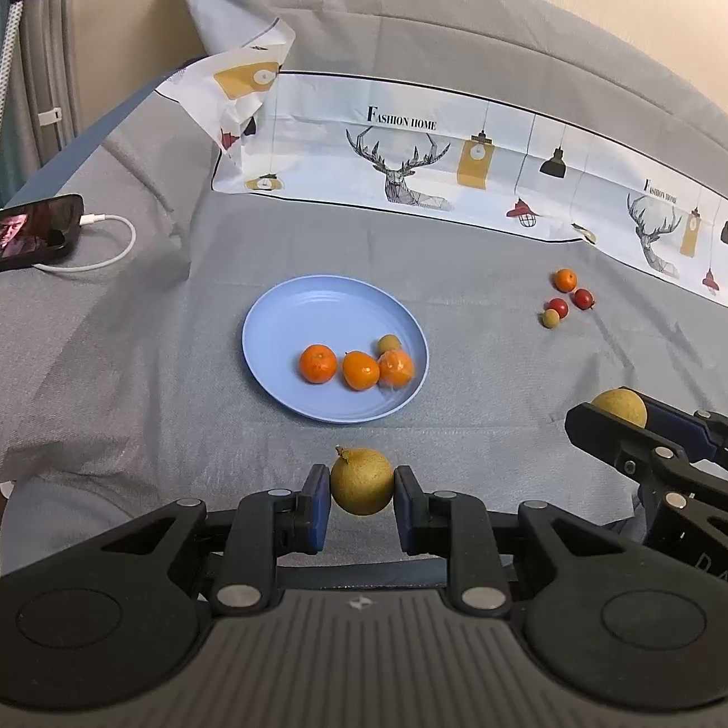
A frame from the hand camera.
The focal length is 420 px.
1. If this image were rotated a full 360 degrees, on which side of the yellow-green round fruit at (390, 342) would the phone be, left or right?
left
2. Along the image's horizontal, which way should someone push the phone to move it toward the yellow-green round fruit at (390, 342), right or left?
right
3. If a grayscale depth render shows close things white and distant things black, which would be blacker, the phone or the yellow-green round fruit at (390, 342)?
the yellow-green round fruit
